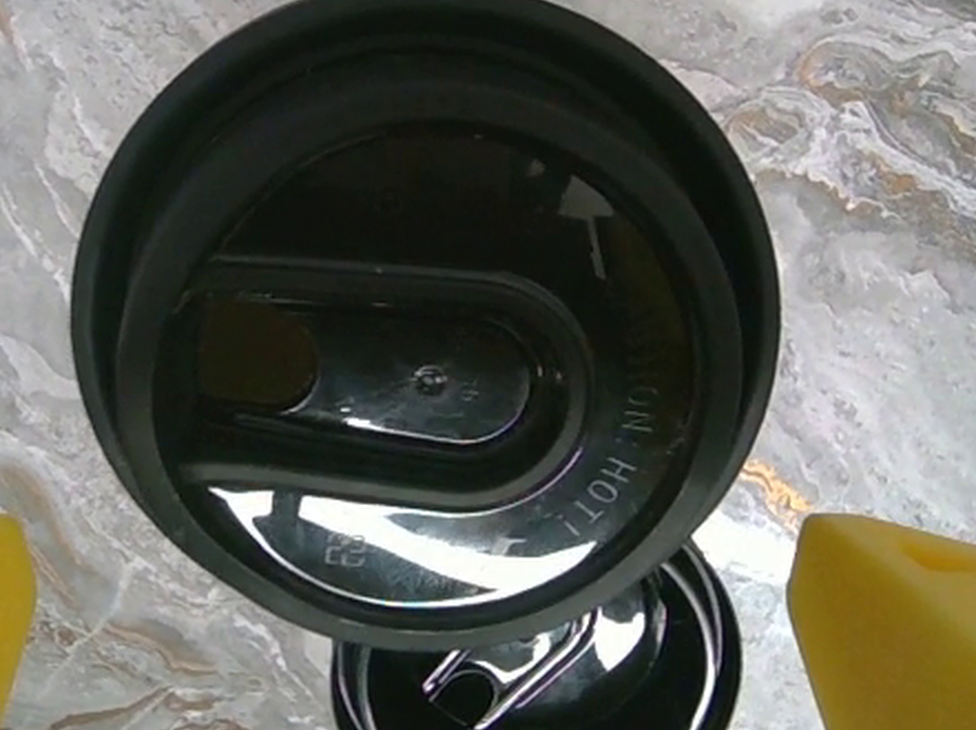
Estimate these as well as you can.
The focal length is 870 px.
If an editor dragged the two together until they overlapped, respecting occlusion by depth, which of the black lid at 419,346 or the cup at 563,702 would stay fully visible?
the black lid
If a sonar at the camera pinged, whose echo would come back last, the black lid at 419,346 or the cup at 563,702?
the cup
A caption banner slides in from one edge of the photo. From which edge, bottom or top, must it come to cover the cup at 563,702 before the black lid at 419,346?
bottom
